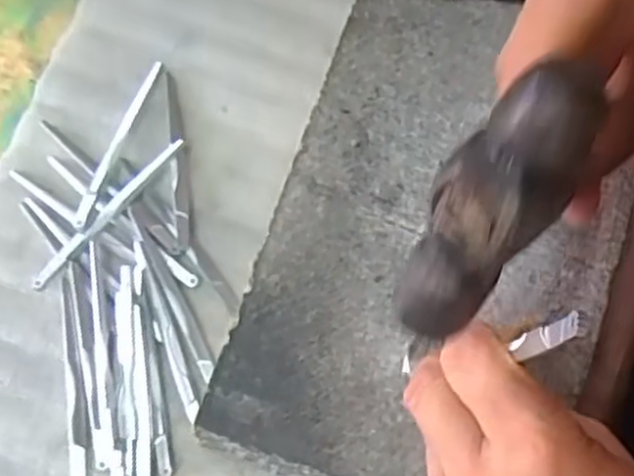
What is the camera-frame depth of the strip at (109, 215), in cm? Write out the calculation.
Opposite edges: (33, 284), (183, 142)
Actual size across the view ≈ 10.5 cm
Size in the image = √((183 − 33)² + (284 − 142)²) = 207 px
Focal length ≈ 720 px
Depth = focal length × actual size ÷ size in the image = 720 × 10.5 ÷ 207 = 36.5 cm
